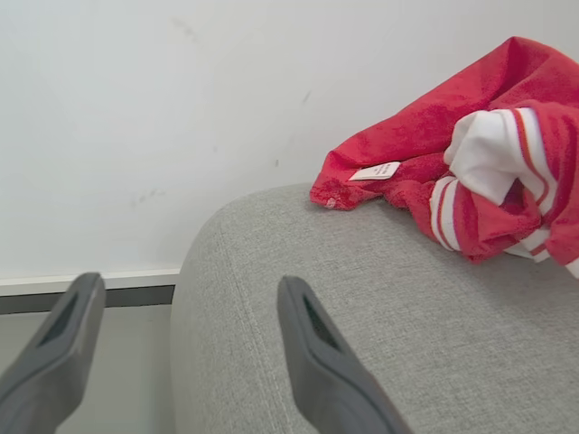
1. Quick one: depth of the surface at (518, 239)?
10 inches.
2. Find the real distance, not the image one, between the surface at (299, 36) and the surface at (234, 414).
19 inches.
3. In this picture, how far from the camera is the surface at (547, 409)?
8 inches.
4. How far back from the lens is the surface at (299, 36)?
23 inches.
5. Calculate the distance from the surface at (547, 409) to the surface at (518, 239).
4 inches.
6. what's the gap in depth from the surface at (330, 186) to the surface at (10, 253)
10 inches.
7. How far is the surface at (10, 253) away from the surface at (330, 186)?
20 inches.
